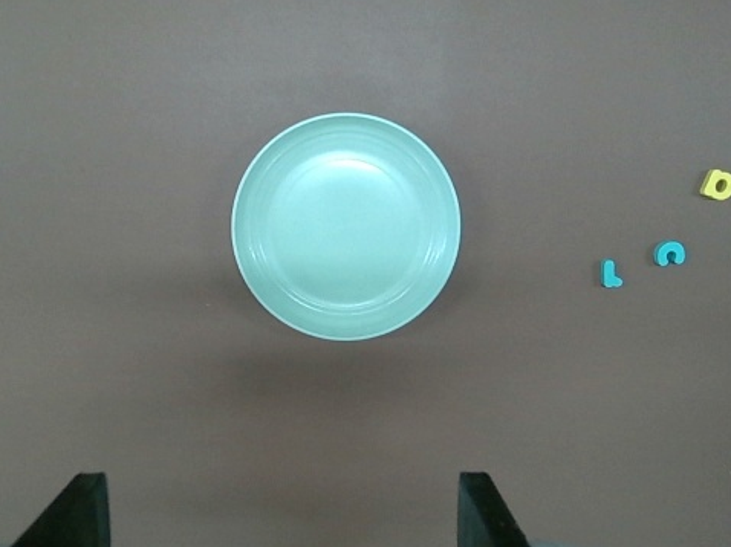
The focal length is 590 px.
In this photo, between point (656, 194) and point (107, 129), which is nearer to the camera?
point (107, 129)

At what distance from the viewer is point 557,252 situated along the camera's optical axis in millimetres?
552

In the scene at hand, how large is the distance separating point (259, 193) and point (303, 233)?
0.174 feet

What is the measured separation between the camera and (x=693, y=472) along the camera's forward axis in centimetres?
60.0

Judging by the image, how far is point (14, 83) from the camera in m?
0.495

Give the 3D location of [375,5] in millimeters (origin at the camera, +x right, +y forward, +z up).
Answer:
(8, 503, 230)

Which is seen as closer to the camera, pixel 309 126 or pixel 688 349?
pixel 309 126

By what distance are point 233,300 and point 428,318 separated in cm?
18.2

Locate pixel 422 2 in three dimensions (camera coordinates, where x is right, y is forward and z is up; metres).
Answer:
(0.049, 0.506, 0.233)

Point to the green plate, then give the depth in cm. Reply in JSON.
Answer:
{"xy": [346, 225], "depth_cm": 53.0}

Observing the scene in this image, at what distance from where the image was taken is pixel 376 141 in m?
0.511

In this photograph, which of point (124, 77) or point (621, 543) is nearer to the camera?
point (124, 77)

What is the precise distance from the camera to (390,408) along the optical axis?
0.570m

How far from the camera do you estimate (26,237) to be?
520 millimetres

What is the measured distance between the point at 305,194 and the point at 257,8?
16.5 cm

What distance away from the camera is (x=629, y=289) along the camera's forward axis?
56.3 cm

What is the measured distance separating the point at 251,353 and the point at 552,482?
1.044 feet

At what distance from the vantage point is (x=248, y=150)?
51.9 cm
